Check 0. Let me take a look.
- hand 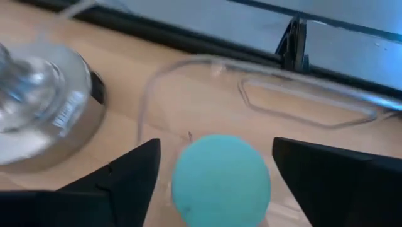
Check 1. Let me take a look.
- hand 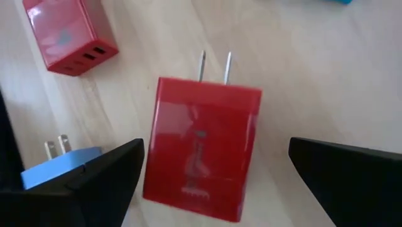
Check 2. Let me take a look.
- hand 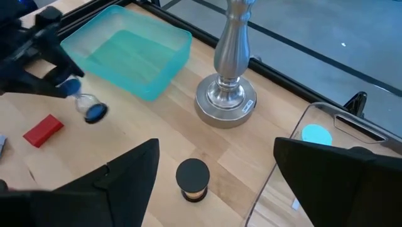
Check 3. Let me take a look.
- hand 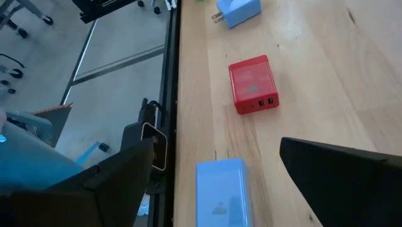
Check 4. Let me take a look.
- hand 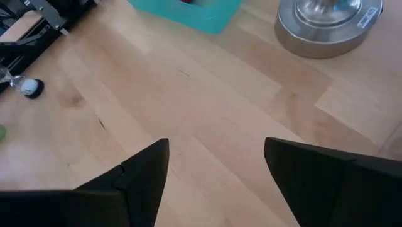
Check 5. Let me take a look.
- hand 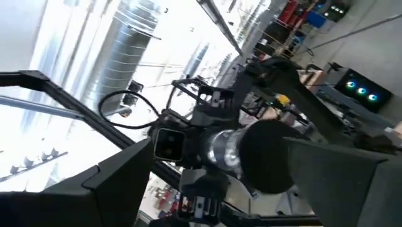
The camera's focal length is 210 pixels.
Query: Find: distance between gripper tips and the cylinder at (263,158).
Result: 1.4 inches.
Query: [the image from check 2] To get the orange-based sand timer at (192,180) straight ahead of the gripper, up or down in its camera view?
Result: Down.
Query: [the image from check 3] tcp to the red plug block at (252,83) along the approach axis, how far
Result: 4.7 inches.
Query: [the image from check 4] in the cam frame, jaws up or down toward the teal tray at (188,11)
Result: Up.
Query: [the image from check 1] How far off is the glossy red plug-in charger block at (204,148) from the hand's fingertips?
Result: 1.0 inches.
